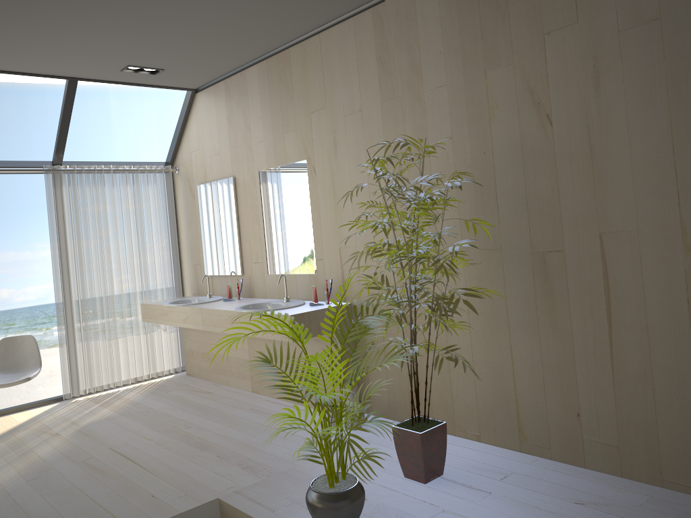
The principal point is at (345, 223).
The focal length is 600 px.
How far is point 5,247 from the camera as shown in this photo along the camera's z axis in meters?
14.0

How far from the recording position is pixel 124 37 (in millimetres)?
4122

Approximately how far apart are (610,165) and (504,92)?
2.31 ft

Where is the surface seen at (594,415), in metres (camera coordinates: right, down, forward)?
(1.22, 0.94, 2.92)

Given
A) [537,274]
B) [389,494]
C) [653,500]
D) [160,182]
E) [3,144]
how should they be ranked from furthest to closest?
[3,144] > [160,182] > [537,274] > [389,494] > [653,500]

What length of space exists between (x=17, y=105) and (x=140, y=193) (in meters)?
10.6

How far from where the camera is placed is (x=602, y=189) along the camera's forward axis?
9.28 feet

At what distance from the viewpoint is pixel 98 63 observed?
4.64 m

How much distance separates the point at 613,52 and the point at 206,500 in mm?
2924

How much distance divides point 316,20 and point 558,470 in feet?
10.3

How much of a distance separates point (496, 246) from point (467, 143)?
61 cm

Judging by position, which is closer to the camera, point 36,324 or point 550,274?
point 550,274

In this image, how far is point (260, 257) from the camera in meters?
5.05

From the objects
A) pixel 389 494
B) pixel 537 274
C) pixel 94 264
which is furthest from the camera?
pixel 94 264

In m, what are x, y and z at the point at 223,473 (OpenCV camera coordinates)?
(-0.68, 1.40, 3.33)

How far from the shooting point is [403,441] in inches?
119

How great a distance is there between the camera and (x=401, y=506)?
275 cm

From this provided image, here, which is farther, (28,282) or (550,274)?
(28,282)

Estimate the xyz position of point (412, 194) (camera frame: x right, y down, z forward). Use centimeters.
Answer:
(34, -15, 305)

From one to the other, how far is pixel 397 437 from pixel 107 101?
47.2ft

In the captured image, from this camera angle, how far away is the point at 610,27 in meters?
2.75

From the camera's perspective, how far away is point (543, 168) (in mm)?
3048

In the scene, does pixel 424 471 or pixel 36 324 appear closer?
pixel 424 471
